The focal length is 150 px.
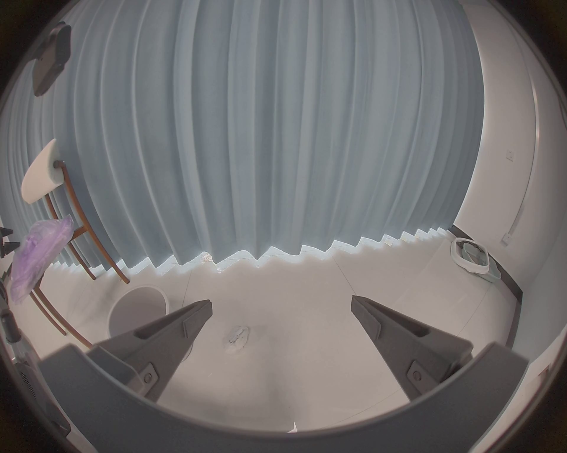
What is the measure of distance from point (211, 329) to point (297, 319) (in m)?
0.336

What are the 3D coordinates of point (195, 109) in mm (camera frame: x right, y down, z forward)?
(-287, -386, 384)

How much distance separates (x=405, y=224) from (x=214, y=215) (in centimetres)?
108.6

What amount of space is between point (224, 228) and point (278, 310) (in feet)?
1.440

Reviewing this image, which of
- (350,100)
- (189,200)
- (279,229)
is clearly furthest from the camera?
(279,229)

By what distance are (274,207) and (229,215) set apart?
0.696 feet

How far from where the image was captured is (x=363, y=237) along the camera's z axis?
3.155ft

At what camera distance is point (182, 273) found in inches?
27.64

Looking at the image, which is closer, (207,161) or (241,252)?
(207,161)

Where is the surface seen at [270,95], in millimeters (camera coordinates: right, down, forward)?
(-41, -435, 411)

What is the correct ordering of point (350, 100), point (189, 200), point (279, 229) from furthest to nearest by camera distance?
point (279, 229)
point (189, 200)
point (350, 100)

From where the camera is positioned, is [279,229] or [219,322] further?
[279,229]

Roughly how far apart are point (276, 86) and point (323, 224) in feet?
2.045

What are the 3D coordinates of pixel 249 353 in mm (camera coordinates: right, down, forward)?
(-111, 434, 425)

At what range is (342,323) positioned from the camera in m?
0.513

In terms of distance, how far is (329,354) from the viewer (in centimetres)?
41.7

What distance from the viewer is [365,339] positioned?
0.446 m

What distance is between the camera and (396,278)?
0.678 metres

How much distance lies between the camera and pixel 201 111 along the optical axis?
405 mm

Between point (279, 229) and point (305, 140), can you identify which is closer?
point (305, 140)

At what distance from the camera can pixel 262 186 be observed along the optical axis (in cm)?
60.8

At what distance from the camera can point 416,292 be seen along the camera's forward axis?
0.585 m

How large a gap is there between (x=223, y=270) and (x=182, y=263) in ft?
0.719
